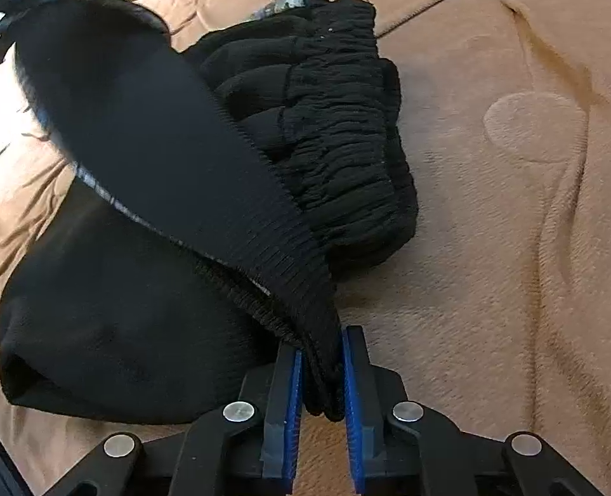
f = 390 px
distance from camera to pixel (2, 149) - 60 centimeters.
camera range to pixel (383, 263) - 16 centimeters.
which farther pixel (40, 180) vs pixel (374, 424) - Pixel (40, 180).
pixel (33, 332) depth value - 15 centimeters.
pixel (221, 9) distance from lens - 41 centimeters.
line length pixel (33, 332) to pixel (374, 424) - 16 centimeters.
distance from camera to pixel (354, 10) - 18 centimeters.
